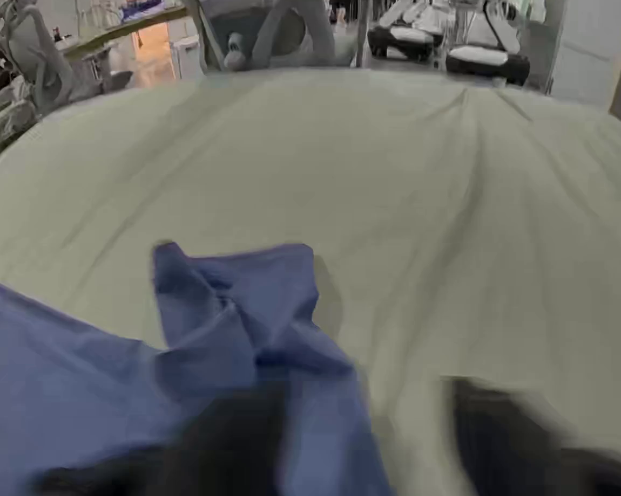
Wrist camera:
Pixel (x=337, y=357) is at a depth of fifteen centimetres.
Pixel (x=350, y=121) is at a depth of forty-two centimetres.
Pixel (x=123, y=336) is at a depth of twenty centimetres.
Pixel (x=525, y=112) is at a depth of forty-five centimetres.
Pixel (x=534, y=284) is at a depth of nineteen centimetres.
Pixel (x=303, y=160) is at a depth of thirty-four centimetres.
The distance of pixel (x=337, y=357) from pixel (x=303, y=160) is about twenty-five centimetres.
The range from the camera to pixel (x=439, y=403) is fourteen centimetres.
